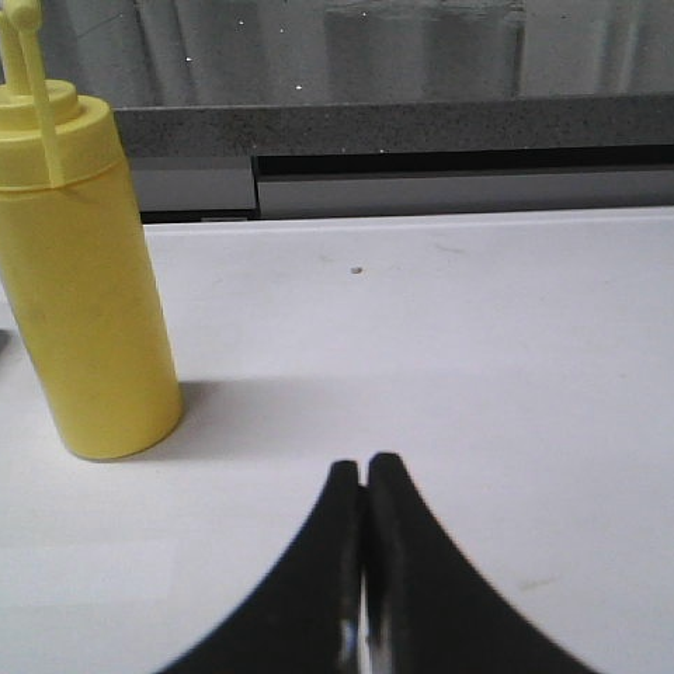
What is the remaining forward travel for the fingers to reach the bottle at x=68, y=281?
6.9 in
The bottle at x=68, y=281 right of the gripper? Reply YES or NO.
NO
